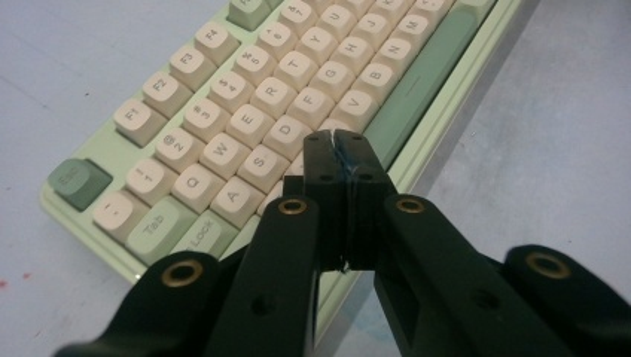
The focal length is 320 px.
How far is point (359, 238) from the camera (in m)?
0.085
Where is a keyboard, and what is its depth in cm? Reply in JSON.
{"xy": [246, 112], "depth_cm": 15.2}
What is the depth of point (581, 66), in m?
0.179
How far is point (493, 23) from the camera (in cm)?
17.1
